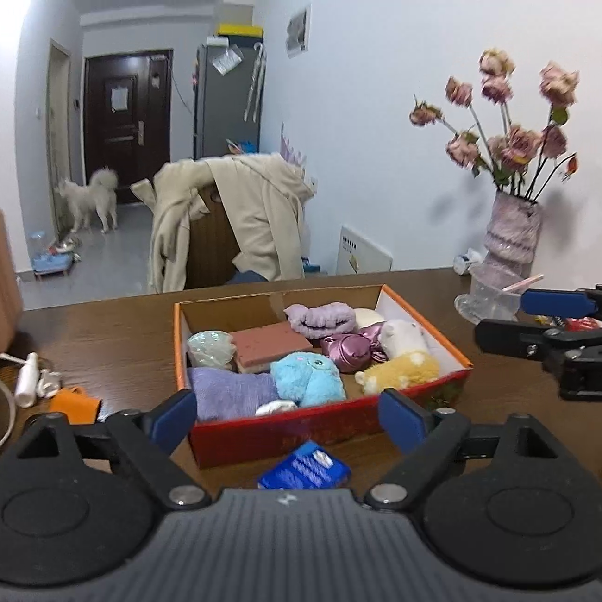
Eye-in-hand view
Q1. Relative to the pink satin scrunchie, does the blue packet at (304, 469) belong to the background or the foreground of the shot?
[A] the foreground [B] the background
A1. A

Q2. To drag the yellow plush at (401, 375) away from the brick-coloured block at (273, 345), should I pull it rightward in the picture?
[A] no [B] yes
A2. B

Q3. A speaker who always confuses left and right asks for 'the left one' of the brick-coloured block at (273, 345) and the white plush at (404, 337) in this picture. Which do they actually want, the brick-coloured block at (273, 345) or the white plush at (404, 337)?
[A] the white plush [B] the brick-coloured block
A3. A

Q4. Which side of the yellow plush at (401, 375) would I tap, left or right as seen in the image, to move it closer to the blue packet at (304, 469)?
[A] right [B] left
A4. A

